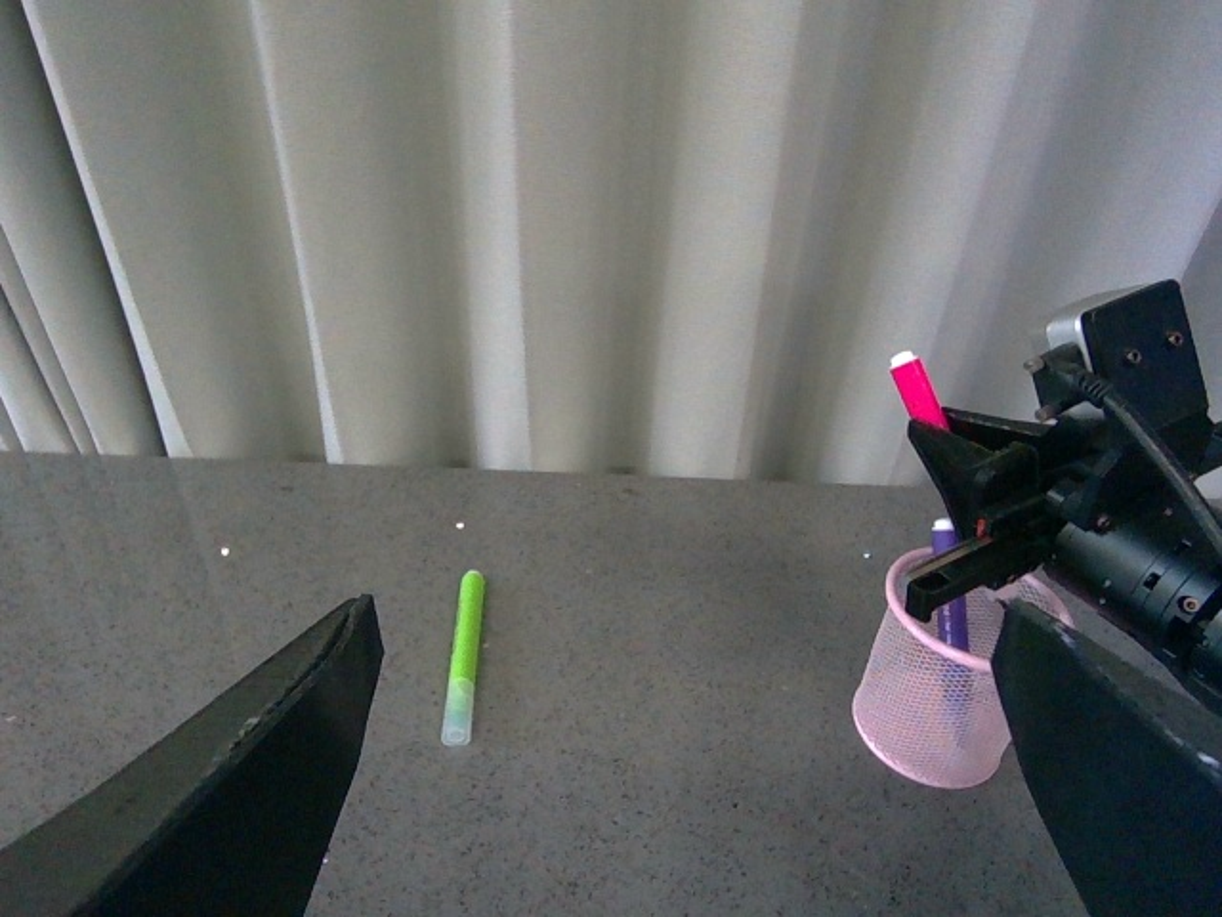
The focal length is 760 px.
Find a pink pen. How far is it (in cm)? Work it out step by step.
Pixel: (909, 377)
Opposite edges: (900, 354), (931, 424)
Size in pixels = sqrt((931 - 900)^2 + (424 - 354)^2) = 77 px
Physical size ≈ 3.1 cm
Distance = focal length * physical size / size in pixels = 760 * 3.1 / 77 = 30.6 cm
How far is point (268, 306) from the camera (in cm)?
62.6
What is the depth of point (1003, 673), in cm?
9.9
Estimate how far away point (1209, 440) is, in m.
0.267
